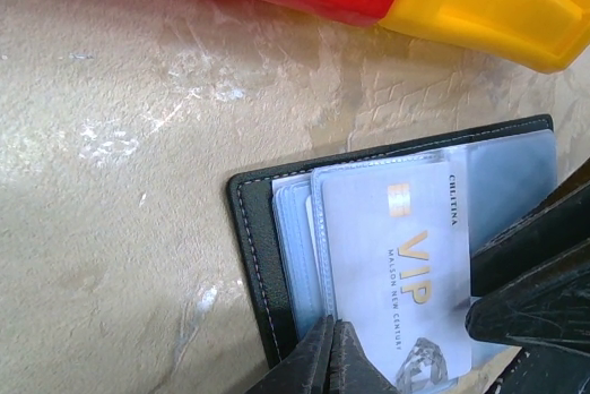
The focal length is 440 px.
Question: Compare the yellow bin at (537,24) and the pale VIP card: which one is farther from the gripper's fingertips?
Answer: yellow bin

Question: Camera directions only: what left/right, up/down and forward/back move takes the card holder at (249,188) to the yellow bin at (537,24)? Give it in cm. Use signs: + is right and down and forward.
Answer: [+10, -7, +4]

